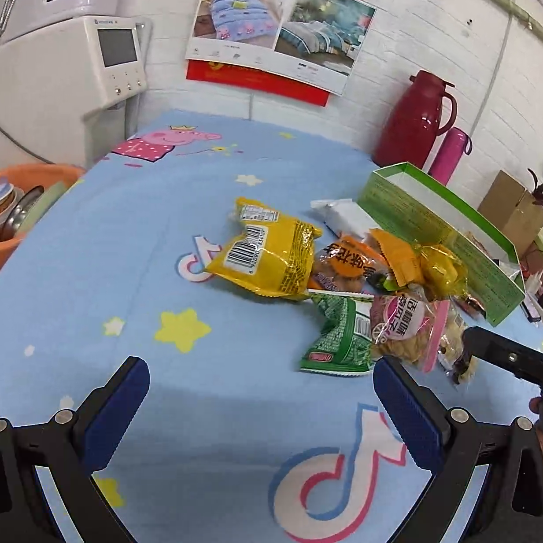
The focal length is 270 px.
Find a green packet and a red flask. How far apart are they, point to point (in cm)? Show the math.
Green packet: pixel (340, 331), depth ≈ 18.4 cm
Red flask: pixel (414, 120), depth ≈ 49.0 cm
Gap across the image ≈ 52.3 cm
Depth gap = 49.0 - 18.4 = 30.6 cm
Total distance = √(gap across the image² + depth gap²) = √(52.3² + 30.6²) = 60.6 cm
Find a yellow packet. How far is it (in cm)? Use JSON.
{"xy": [265, 252], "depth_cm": 20.7}
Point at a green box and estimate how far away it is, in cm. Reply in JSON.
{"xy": [437, 221], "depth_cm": 29.1}
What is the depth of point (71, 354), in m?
0.151
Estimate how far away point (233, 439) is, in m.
0.144
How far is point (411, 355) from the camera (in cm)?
17.8
